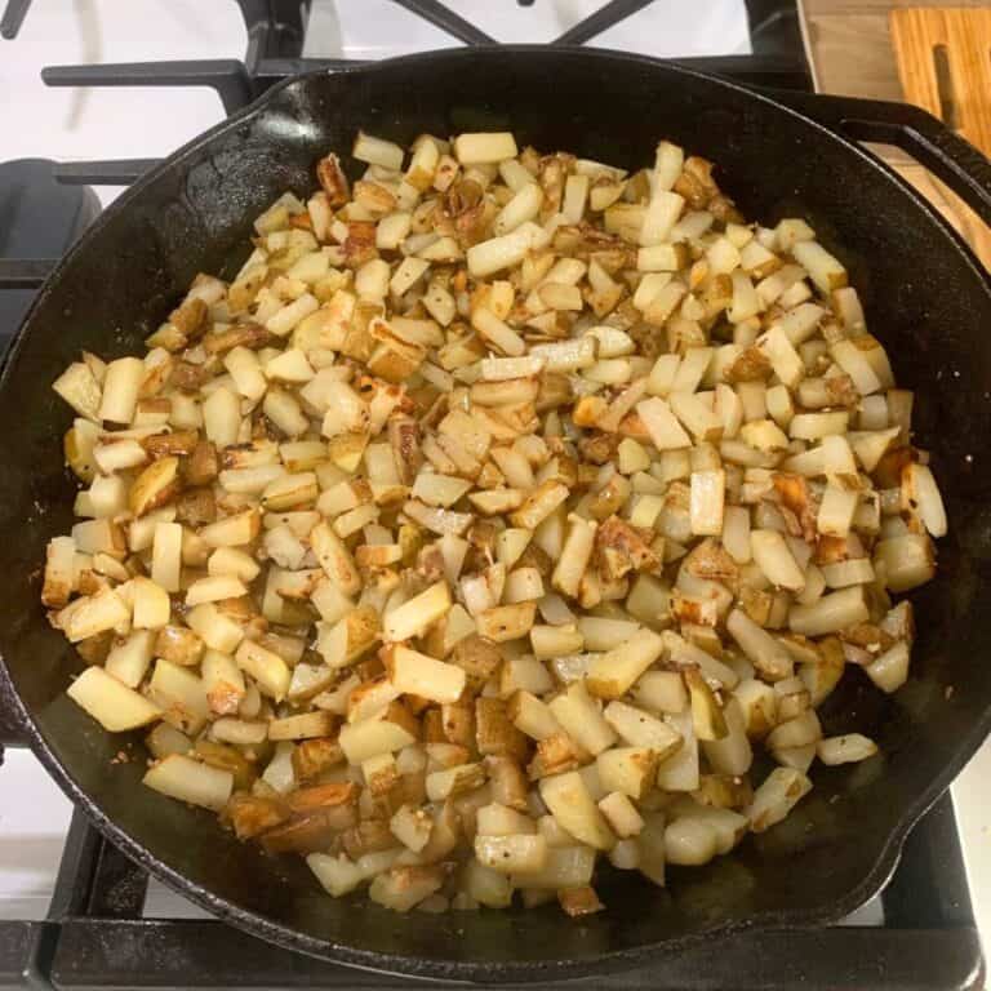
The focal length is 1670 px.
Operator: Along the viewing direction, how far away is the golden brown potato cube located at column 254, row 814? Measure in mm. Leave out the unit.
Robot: 543
